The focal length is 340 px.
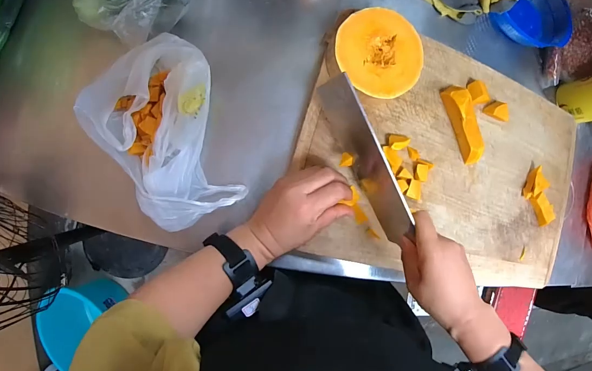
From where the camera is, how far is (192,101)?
1.159ft

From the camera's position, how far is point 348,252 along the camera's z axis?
0.417 meters

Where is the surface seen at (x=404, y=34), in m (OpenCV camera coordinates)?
(0.130, -0.193, 0.378)

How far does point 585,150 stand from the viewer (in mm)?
507

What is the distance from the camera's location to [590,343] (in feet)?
5.186

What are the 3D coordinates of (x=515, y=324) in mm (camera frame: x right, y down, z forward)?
(843, 584, 1045)

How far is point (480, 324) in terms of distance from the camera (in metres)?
0.267

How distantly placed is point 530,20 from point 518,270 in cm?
46.9

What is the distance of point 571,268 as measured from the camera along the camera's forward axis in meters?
0.491

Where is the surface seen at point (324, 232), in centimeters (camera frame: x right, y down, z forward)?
(3.5, 5.8, 41.6)

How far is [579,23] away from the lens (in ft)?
1.312

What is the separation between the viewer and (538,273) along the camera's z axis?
0.454 metres

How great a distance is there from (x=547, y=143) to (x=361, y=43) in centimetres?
37.9

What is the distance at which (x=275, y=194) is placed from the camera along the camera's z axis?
1.194ft
